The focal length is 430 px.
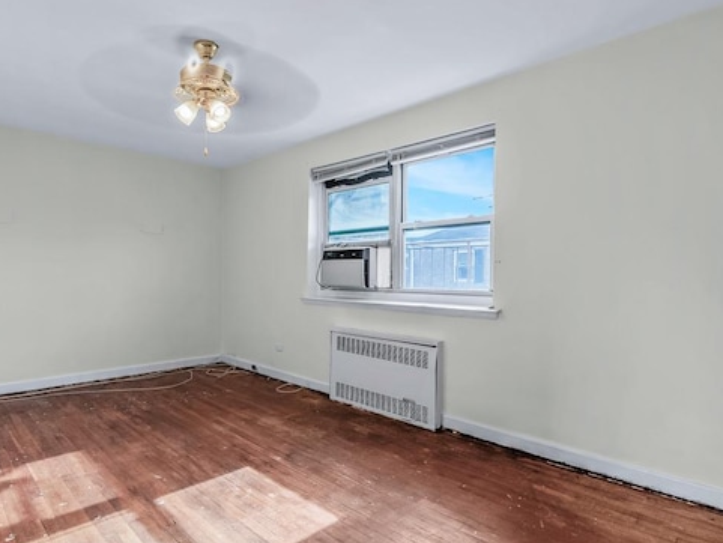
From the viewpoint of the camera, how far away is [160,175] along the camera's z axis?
4590mm

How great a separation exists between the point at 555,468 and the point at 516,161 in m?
1.87

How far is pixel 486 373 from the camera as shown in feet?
9.79

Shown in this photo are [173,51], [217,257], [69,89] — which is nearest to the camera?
[173,51]

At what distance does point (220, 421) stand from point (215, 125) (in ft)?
6.96

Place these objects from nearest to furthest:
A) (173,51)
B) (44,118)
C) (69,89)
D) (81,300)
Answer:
1. (173,51)
2. (69,89)
3. (44,118)
4. (81,300)

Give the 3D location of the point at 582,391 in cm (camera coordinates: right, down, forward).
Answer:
(125, 69, 260)

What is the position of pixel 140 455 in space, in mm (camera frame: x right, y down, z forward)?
(-1377, 1139, 2534)

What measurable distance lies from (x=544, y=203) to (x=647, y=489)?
1641 millimetres

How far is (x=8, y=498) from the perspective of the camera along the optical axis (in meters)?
1.96

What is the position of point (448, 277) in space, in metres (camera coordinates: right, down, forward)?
(0.65, 0.05, 3.39)

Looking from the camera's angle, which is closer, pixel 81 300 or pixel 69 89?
pixel 69 89

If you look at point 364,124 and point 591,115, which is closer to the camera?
point 591,115

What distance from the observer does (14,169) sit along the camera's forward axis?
11.8 ft

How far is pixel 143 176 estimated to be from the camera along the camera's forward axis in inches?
175

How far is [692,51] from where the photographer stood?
7.68 feet

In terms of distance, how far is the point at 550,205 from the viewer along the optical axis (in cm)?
276

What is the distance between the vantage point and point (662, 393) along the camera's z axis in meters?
2.38

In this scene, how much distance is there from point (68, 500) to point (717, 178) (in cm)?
353

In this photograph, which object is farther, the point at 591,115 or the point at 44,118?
the point at 44,118

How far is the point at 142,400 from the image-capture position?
357cm

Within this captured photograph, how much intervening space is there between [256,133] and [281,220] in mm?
934

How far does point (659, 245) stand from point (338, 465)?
2.10m
